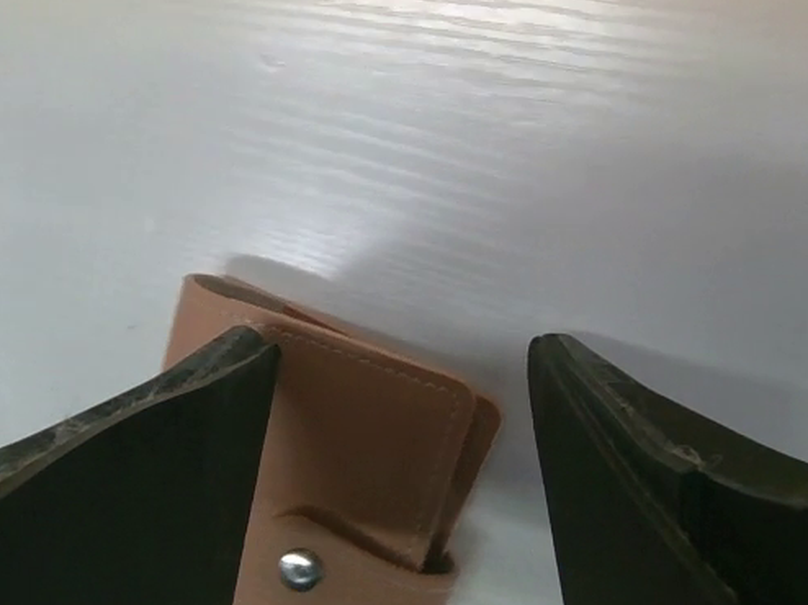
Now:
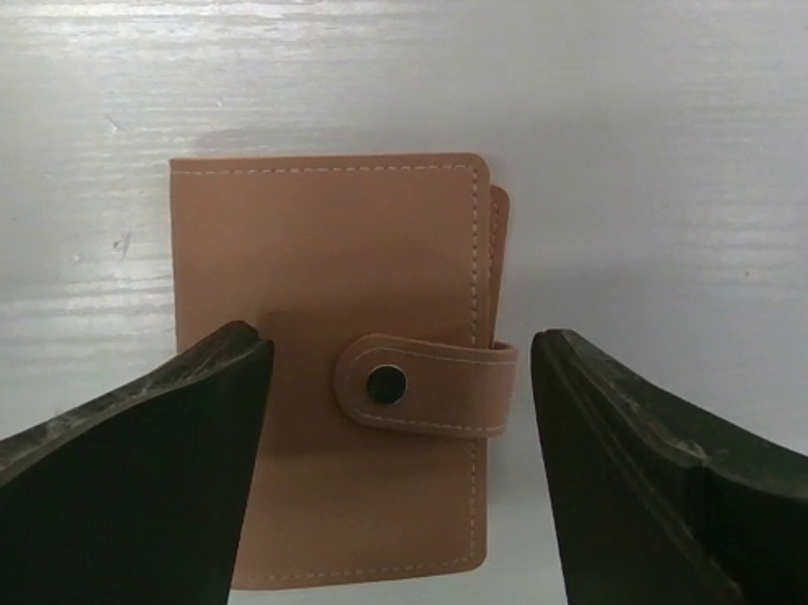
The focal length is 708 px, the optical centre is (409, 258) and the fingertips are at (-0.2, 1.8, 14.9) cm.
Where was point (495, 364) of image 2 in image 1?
[426, 593]
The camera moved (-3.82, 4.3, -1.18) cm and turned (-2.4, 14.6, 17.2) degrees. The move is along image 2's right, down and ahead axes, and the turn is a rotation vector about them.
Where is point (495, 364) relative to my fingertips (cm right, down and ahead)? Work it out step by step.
Match in image 1: (426, 593)
Lens distortion: small
With the camera's turn undone = (426, 593) rotated by (2.4, -14.6, -17.2) degrees = (341, 567)
Parallax in y = 567 - 364 = 203 px
Pixels from centre = 567 - 258 = 309 px
Depth = (focal length * move down - pixels from centre * move ahead) / parallax = (708 * 4.3 - 309 * (-1.18)) / 203 = (3044.4 - (-364.62)) / 203 = 3409.02 / 203 = 16.8 cm
Right of the camera = (x - centre x) * depth / focal length = (495 - 409) * 16.8 / 708 = 2.0 cm
Down from the camera = (y - centre y) * depth / focal length = (364 - 258) * 16.8 / 708 = 2.5 cm
Offset = (right, down, depth) - fingertips = (2.0, 2.5, 16.8) - (-0.2, 1.8, 14.9) = (2.2, 0.7, 1.9) cm
If I closed now, would that point be between the fingertips? maybe
